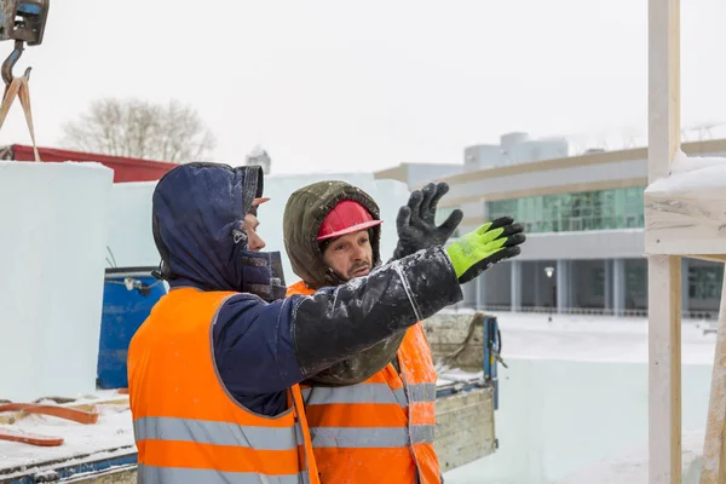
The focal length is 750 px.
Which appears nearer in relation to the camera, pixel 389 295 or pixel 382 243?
pixel 389 295

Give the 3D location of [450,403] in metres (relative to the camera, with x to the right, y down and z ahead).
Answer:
(0.60, 1.11, 5.12)

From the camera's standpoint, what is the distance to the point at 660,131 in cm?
253

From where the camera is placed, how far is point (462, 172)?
37.8 meters

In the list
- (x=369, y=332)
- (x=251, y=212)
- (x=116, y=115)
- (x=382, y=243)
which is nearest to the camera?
(x=369, y=332)

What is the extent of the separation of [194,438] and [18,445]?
6.59ft

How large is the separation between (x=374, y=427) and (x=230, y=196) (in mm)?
735

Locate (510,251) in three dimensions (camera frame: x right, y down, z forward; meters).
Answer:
(0.27, 0.02, 1.38)

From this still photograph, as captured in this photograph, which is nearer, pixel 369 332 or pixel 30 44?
pixel 369 332

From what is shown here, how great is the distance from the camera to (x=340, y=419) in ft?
6.21

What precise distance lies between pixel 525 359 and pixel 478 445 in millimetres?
10005

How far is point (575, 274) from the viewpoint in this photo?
33906 mm

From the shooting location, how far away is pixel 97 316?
4641 mm

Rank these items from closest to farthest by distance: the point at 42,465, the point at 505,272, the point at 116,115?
the point at 42,465 → the point at 116,115 → the point at 505,272

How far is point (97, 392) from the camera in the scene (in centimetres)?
476

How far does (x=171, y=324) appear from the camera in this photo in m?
1.50

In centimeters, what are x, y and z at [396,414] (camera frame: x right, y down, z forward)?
(9, 45, 193)

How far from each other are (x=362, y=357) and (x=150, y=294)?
3.48 metres

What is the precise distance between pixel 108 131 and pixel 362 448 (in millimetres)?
28681

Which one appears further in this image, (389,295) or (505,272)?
(505,272)

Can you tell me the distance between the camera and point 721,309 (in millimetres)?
3158

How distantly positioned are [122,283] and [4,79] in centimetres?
170

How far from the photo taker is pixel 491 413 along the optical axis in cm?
571
